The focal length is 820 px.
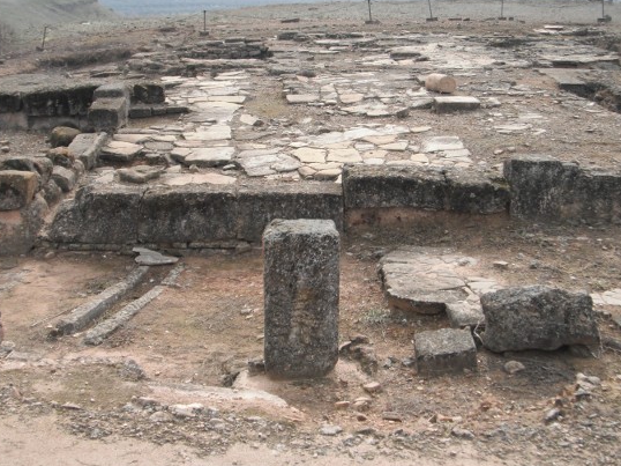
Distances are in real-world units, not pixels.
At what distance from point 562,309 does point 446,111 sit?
267 inches

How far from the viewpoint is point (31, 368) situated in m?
5.01

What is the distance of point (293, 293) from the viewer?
203 inches

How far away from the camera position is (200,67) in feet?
52.2

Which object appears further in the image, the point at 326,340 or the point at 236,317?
the point at 236,317

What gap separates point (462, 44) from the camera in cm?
1929

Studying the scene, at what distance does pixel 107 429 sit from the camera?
406 centimetres

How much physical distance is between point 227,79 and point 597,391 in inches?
447

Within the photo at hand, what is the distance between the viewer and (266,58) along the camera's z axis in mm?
17701

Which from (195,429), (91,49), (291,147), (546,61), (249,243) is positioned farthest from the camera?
(91,49)

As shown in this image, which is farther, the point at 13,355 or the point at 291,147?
the point at 291,147

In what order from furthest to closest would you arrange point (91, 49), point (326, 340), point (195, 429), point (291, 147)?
point (91, 49) → point (291, 147) → point (326, 340) → point (195, 429)

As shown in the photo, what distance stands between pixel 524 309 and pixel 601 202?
300 cm

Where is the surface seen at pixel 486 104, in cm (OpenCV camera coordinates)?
(258, -188, 1225)

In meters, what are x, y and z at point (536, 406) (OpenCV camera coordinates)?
(1.29, 0.99, 4.80)

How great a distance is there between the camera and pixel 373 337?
5987 millimetres

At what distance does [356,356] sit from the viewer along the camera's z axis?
5669 mm

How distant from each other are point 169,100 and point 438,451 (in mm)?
9776

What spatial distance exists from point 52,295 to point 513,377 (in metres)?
3.85

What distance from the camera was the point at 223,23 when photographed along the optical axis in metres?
26.8

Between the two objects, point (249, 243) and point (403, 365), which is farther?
point (249, 243)

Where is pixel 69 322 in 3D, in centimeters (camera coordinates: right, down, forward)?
(-185, 69, 623)

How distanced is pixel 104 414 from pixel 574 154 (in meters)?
6.83
